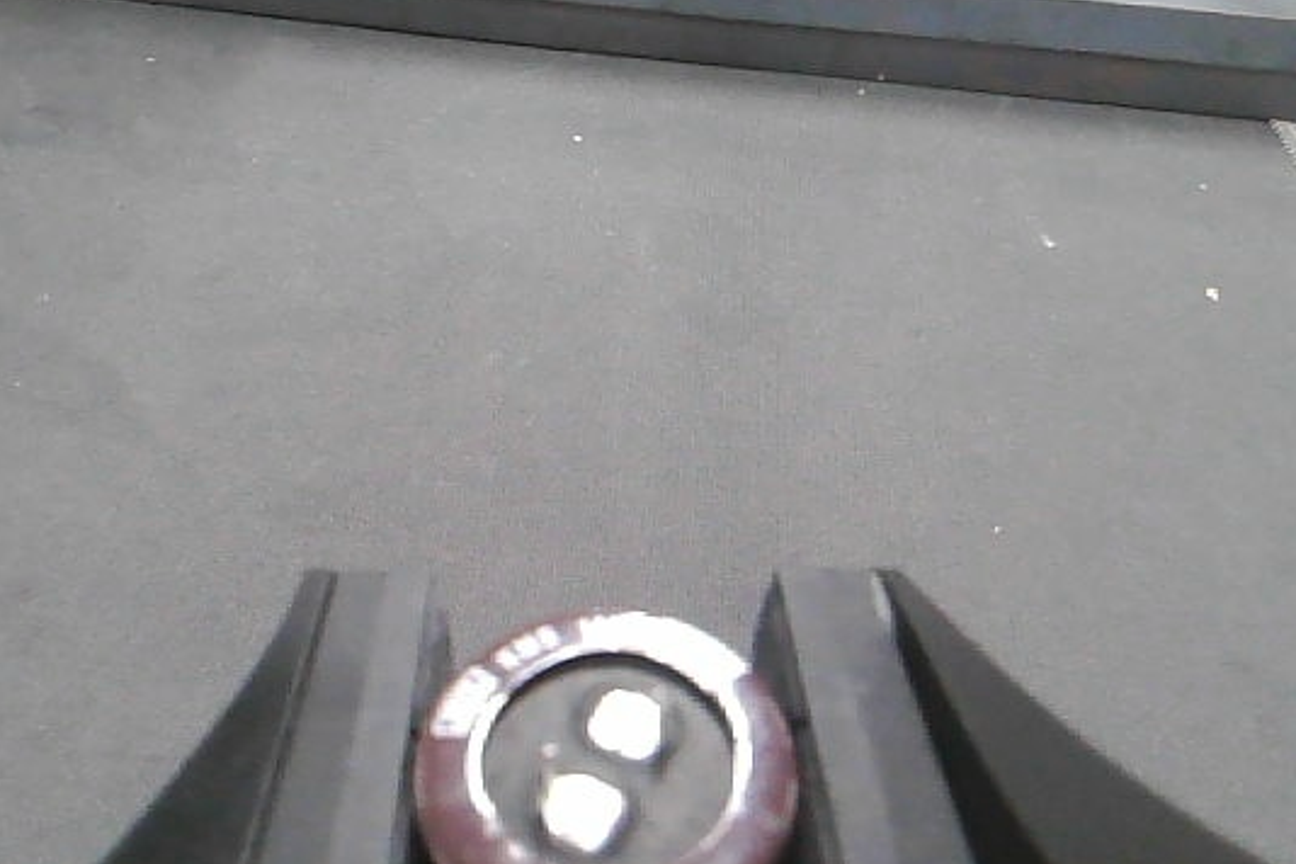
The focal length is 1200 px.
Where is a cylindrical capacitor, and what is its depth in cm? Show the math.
Location: (605, 770)
Endpoints: (416, 782), (794, 782)
Span in the image = 794 - 416 = 378 px
True span ≈ 2.7 cm
Distance from the camera = focal length × true span / span in the image = 1200 × 2.7 / 378 = 8.6 cm
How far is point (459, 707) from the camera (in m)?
0.091
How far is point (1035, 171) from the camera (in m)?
0.815
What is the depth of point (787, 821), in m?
0.087
